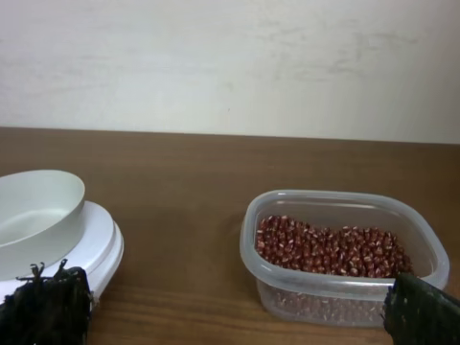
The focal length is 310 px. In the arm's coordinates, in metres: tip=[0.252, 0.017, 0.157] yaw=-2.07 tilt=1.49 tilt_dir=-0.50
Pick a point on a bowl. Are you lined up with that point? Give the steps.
Bowl: at (10, 221)
Where the gripper would land if it went straight down: below the picture
Gap right in the picture ≈ -0.241 m
Gap up in the picture ≈ 0.184 m
Picture right, in the arm's axes = (cos(yaw), sin(yaw)) = (cos(-2.07), sin(-2.07)) = (-0.479, -0.878)
Picture up, in the arm's axes = (-sin(yaw), cos(yaw)) = (0.878, -0.479)
Move = gap right × picture right + gap up × picture up = -0.241 × (-0.479, -0.878) + 0.184 × (0.878, -0.479) = (0.277, 0.123) m
Target = tip + move = (0.252, 0.017) + (0.277, 0.123) = (0.529, 0.140) m
Length of the move = √(0.277² + 0.123²) = 0.303 m
Lined up (within 0.02 m)? 0.303 ≥ 0.02, so no
